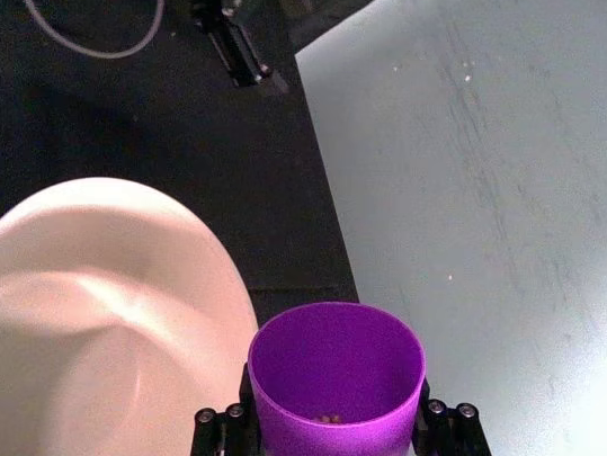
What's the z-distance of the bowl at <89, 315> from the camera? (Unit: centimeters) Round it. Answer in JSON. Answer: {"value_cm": 22}
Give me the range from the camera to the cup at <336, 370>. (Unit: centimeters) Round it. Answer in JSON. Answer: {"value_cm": 17}
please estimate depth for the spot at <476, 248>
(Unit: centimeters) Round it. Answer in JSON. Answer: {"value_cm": 74}
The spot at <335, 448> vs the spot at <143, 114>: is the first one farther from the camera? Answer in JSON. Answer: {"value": false}
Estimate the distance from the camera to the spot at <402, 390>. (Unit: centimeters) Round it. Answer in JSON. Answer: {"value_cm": 15}
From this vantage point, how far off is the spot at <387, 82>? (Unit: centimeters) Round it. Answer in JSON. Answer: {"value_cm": 85}
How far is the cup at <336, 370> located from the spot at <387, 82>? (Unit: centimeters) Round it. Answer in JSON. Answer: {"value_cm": 77}
